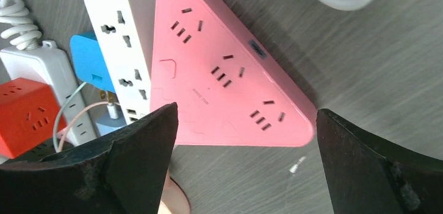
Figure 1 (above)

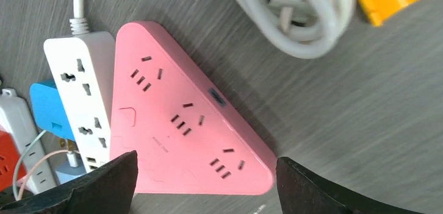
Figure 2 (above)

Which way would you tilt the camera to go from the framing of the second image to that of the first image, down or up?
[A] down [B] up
A
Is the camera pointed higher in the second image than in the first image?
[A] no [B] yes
B
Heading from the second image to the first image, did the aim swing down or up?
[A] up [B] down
B
